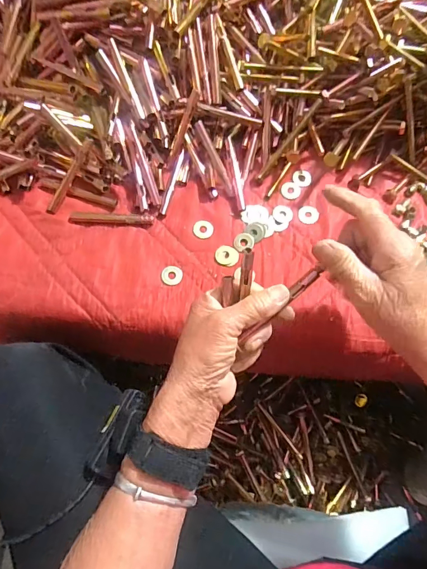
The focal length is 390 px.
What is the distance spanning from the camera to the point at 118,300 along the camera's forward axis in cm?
39.9

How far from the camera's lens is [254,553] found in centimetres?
41.8

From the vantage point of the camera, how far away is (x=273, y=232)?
43.4 cm

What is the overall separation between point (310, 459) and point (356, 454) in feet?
0.28

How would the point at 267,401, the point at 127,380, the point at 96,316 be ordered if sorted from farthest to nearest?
1. the point at 267,401
2. the point at 127,380
3. the point at 96,316

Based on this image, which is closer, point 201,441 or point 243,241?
point 201,441

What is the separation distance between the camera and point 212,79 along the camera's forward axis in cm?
42.8

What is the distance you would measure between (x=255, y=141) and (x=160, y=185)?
0.12 metres

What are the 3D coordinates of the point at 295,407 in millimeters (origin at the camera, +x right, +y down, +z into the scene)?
(129, 193, 620)

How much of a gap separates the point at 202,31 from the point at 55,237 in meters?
0.28

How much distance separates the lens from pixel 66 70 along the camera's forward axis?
430 mm

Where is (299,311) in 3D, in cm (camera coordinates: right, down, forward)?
(8.7, 2.7, 40.1)

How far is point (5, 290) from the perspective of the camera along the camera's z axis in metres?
0.40

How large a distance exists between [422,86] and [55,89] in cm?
39.5

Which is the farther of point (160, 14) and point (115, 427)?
point (160, 14)

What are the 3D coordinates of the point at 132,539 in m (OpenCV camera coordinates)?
(-0.057, 0.179, 0.276)

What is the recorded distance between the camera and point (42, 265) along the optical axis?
1.338 feet

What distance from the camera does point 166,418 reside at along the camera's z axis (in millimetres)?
291

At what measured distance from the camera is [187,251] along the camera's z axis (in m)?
0.42

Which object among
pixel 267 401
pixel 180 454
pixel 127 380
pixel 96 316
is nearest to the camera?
pixel 180 454

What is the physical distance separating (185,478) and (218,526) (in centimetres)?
18.7

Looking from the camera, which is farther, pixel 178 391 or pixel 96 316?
pixel 96 316

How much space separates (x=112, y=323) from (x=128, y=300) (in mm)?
29
